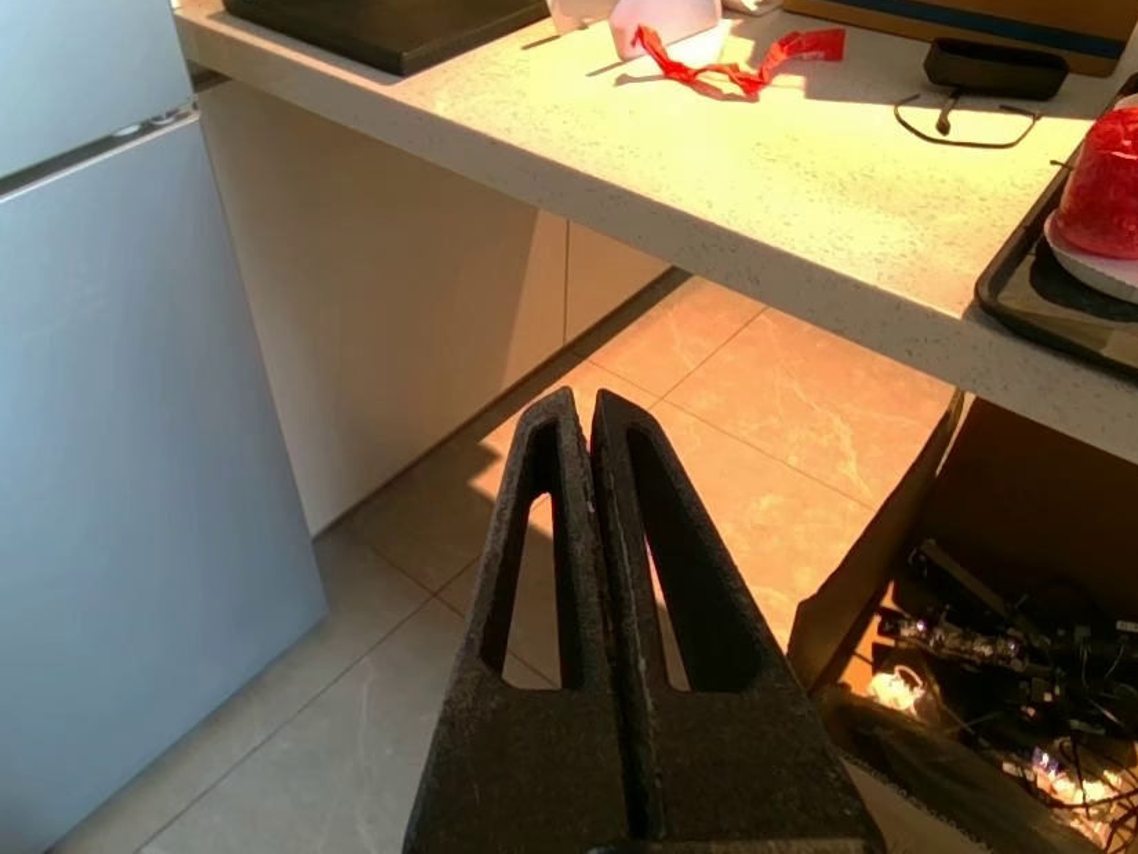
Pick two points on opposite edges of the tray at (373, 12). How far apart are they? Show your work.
True size ≈ 28.1 cm
Edges: (231, 12), (546, 12)
Size in pixels = 546 - 231 = 315 px
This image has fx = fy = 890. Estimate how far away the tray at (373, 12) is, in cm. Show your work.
Depth = focal length × true size / size in pixels = 890 × 28.1 / 315 = 79.4 cm
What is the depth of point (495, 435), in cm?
157.0
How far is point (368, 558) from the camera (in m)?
1.393
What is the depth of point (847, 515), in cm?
144.8
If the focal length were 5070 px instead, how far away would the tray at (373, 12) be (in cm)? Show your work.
Depth = focal length × true size / size in pixels = 5070 × 28.1 / 315 = 452.3 cm
